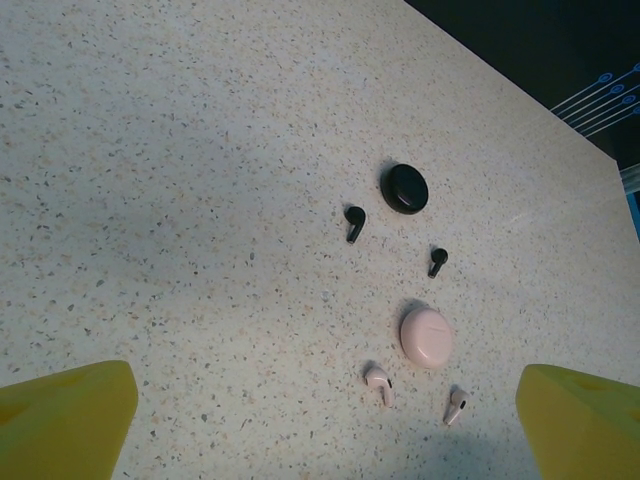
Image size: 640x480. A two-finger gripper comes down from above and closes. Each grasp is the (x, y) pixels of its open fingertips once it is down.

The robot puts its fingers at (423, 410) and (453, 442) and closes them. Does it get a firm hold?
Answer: No

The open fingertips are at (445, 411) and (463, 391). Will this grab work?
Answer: No

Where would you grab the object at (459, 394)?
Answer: [[442, 394], [462, 417]]

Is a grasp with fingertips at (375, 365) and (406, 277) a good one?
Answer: No

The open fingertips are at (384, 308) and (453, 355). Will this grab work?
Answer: Yes

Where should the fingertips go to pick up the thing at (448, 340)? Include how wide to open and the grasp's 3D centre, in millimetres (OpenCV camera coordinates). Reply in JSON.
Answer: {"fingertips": [[411, 298], [429, 381]], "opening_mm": 69, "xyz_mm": [84, 83, 326]}

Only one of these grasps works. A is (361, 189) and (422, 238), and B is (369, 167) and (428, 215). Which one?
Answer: B

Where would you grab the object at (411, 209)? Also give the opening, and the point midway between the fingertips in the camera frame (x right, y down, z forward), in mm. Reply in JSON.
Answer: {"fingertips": [[381, 161], [418, 224]], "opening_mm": 70, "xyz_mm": [77, -44, 372]}

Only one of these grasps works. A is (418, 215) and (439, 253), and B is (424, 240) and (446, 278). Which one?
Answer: B

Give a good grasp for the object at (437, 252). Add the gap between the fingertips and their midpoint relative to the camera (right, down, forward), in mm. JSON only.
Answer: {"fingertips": [[424, 254], [448, 271]], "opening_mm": 33, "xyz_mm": [111, 22, 371]}

